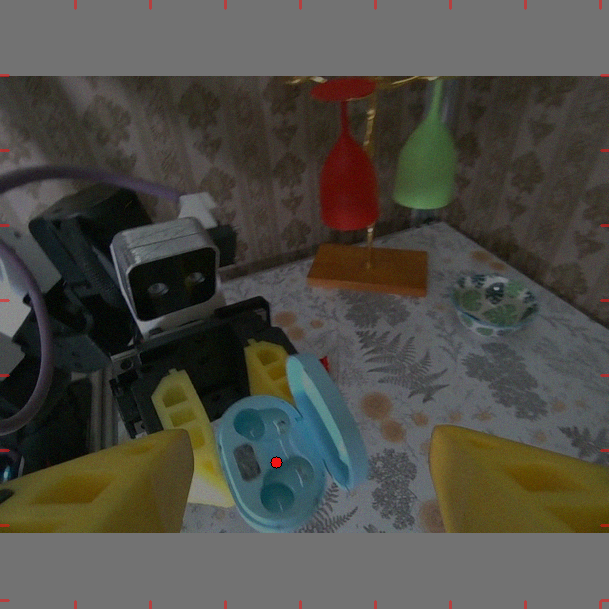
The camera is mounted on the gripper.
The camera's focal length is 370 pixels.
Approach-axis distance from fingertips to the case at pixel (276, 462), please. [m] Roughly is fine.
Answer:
0.04
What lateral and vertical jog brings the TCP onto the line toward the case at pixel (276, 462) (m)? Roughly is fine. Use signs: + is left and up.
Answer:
(+0.01, -0.05)
